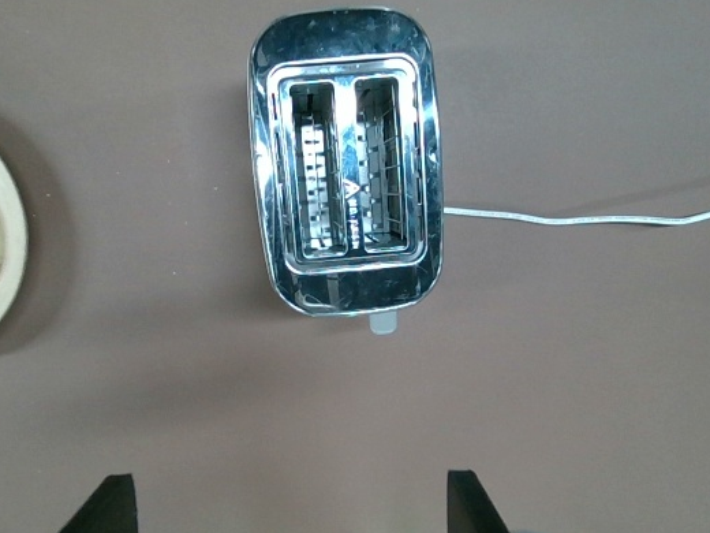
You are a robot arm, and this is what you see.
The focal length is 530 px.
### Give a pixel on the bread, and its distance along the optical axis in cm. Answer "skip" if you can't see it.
skip

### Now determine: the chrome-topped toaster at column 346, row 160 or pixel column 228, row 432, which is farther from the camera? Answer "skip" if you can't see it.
pixel column 228, row 432

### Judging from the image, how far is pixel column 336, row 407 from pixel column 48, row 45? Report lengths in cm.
52.8 cm

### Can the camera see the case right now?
nope

